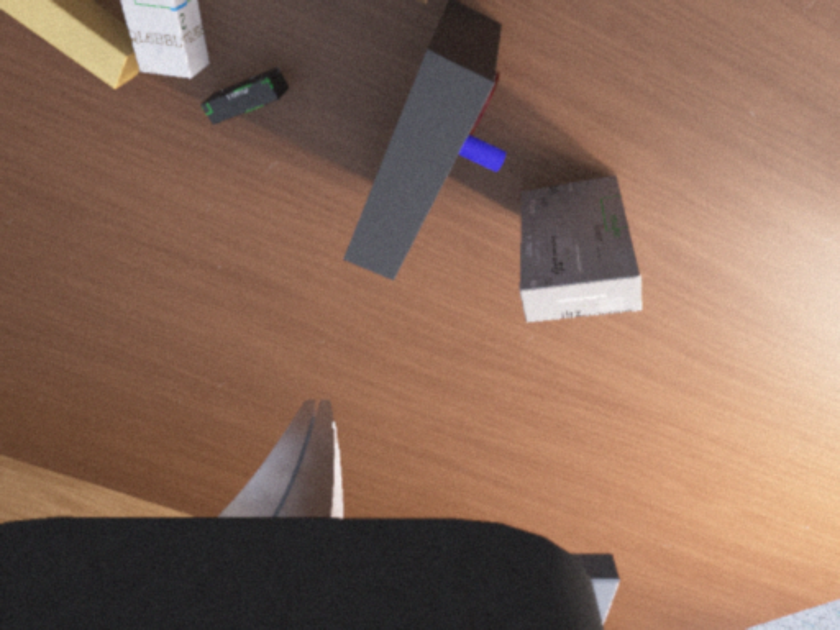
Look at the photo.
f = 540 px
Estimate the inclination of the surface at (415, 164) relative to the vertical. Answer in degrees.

90 deg

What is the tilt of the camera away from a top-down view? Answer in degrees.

44 deg

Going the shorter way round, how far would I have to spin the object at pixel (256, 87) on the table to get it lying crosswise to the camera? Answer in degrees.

22 deg

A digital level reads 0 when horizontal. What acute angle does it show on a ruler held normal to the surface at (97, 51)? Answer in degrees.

90 deg

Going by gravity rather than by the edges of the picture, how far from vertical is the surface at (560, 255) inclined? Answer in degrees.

0 deg

